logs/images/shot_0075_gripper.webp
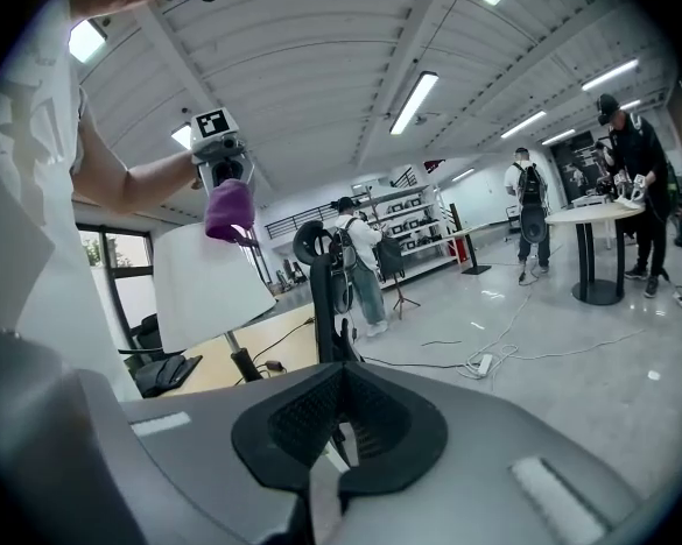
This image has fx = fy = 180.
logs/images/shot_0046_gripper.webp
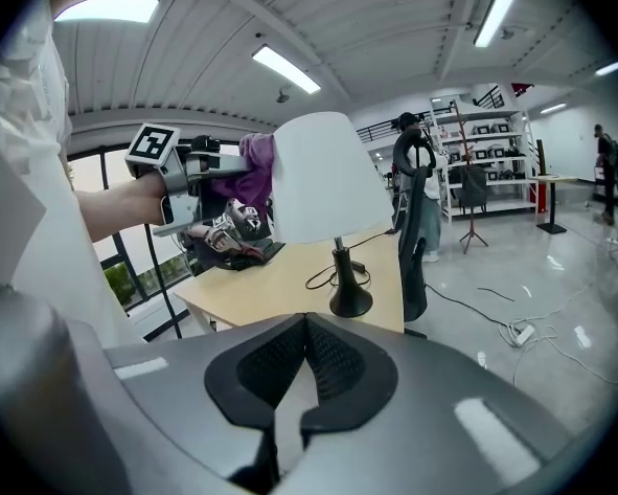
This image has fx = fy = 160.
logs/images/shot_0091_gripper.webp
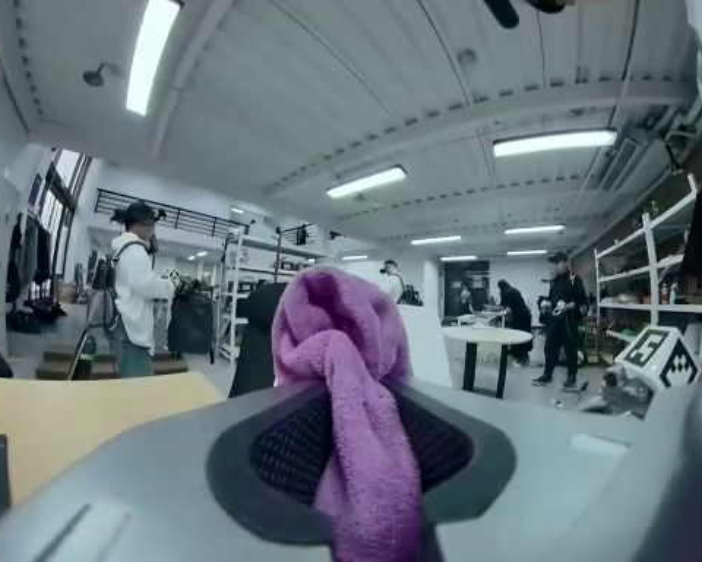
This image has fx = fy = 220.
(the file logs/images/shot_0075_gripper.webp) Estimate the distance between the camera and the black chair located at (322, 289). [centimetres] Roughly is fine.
About 53 cm from the camera.
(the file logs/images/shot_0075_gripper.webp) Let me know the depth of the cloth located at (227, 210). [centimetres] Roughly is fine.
Somewhere near 22 cm.
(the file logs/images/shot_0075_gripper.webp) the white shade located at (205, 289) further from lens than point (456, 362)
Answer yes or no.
No.
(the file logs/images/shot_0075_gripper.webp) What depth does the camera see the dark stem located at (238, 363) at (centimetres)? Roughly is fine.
28 cm, roughly.
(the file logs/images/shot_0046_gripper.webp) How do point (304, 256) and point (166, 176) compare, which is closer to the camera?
The closer one is point (166, 176).
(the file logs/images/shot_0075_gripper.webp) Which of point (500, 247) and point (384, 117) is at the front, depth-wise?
Closer: point (384, 117)
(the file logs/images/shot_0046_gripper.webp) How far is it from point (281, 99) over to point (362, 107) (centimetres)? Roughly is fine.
My estimate is 213 cm.
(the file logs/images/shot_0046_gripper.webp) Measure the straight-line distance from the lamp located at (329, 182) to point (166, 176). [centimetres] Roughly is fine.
20 cm
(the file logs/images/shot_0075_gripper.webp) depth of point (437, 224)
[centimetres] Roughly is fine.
Its depth is about 355 cm.
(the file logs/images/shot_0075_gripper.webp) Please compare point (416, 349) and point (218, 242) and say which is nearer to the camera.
Point (218, 242) is the nearer one.
